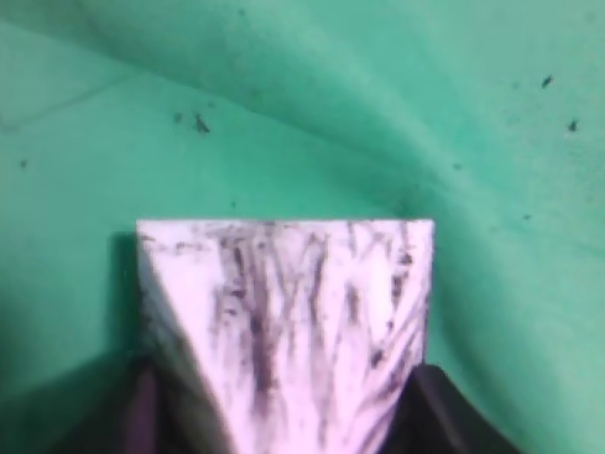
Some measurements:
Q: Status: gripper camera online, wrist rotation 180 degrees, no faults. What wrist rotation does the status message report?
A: The reported wrist rotation is 180 degrees.
Q: How far away from the viewer does point (332, 157) sit in mm? Leave out the unit.
A: 137
Q: So how far away from us is the point at pixel (285, 307) in this picture in mm? Leave out the unit.
A: 107
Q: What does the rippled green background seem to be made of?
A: cloth or similar soft sheet
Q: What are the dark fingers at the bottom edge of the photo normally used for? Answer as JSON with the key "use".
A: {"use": "gripping and holding objects"}
Q: what depth is point (303, 126) at
(in mm) Leave out the unit.
A: 134
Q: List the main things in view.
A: green surface, pale streaked object, dark gripper fingers
Q: Pick the nearer of point (584, 62) and point (311, 266).
A: point (311, 266)
